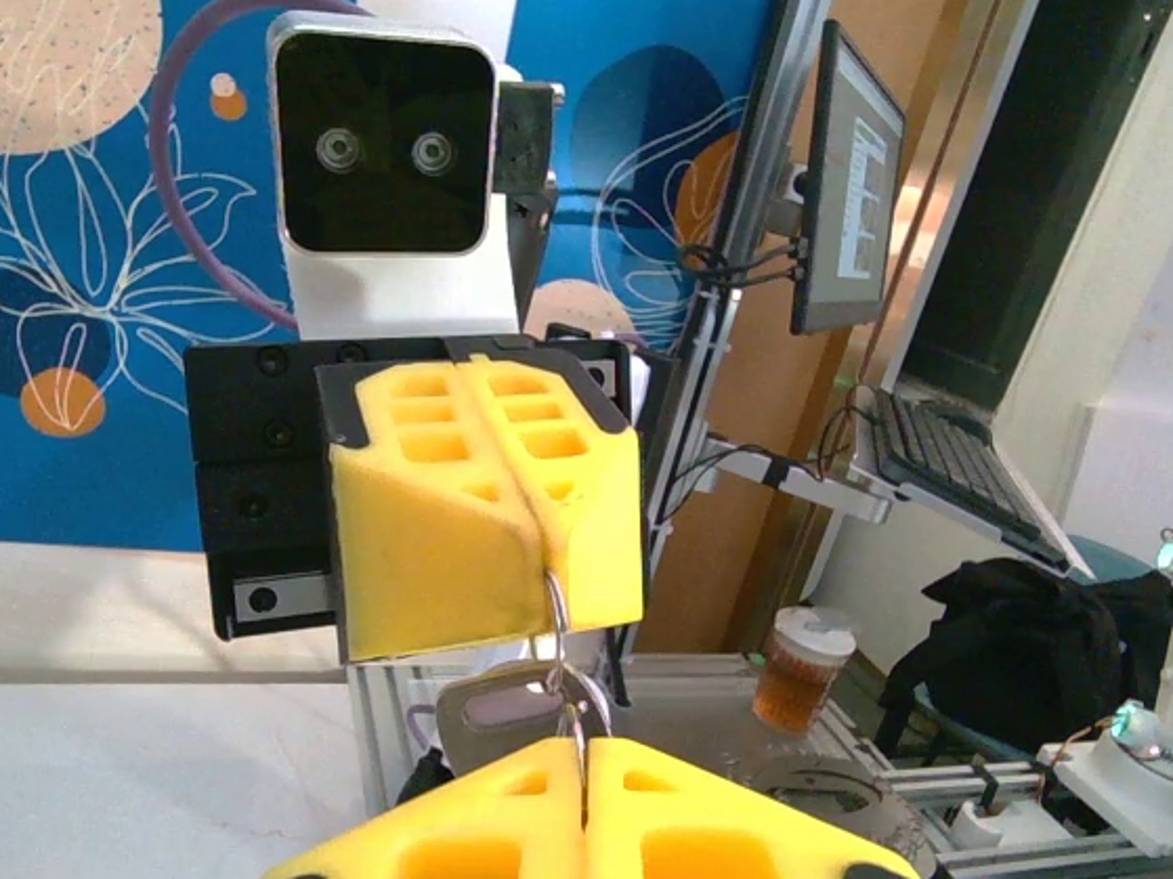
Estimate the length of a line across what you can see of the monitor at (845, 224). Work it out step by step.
Physical span ≈ 22.2 cm
Edges: (833, 328), (864, 62)
Span in pixels = √((864 - 833)² + (328 - 62)²) = 268 px
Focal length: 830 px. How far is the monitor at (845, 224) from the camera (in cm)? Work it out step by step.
Distance = focal length × physical span / span in pixels = 830 × 22.2 / 268 = 68.8 cm
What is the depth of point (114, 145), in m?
0.623
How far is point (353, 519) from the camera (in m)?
0.124
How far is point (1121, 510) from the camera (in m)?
2.133
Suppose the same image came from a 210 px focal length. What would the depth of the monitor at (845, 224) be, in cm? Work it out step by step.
Distance = focal length × physical span / span in pixels = 210 × 22.2 / 268 = 17.4 cm
